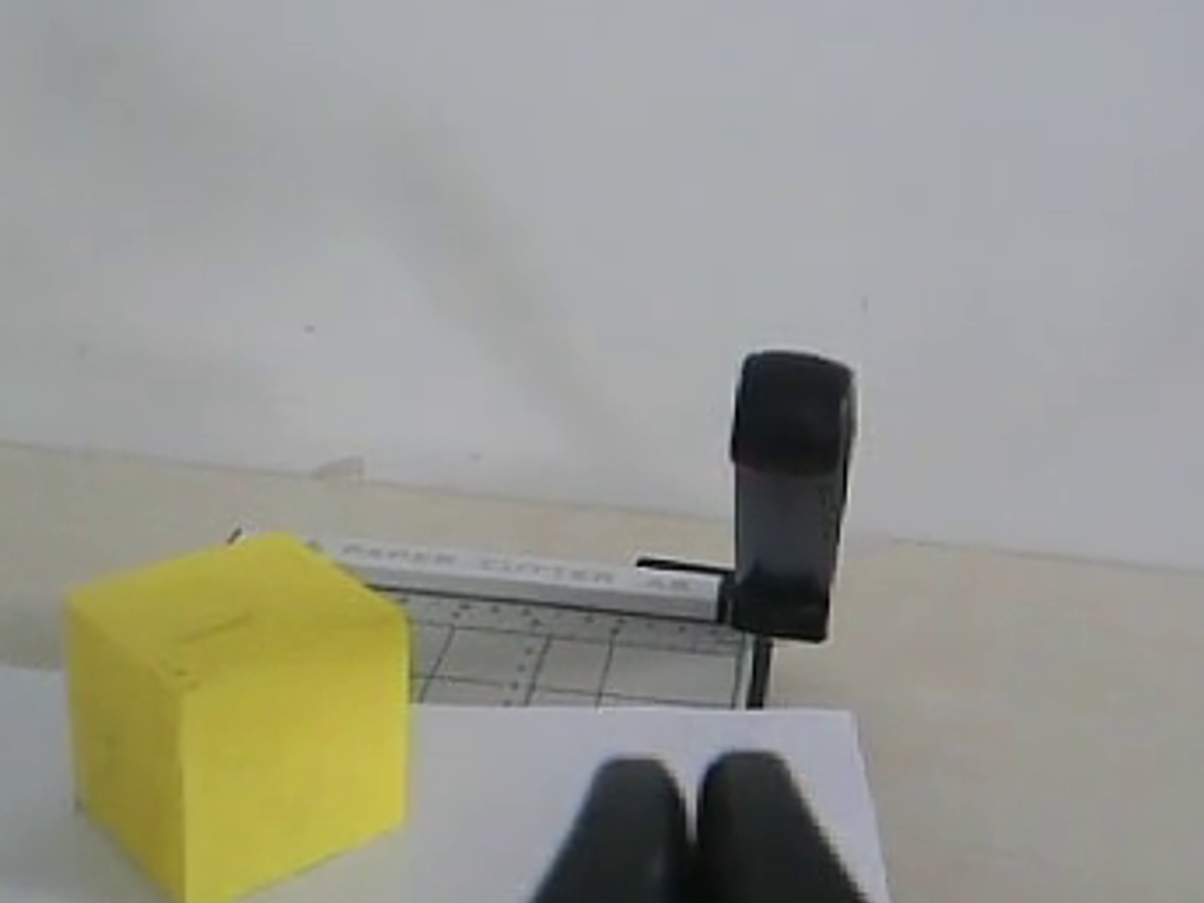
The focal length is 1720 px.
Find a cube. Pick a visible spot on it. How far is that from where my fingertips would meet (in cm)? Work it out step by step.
Where the fingertips would meet: pixel (693, 871), depth ≈ 12.0 cm
Cube: pixel (236, 673), depth ≈ 39.5 cm
Ahead = object depth - fingertip depth = 39.5 - 12.0 = 27.5 cm
Right of the fingertips ≈ -10.6 cm
Down from the fingertips ≈ 2.8 cm
Total distance = √(ahead² + right² + down²) = √(27.5² + (-10.6)² + 2.8²) = 29.6 cm
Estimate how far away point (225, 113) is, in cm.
66.0
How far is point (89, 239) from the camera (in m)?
0.689
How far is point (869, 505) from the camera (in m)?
0.694
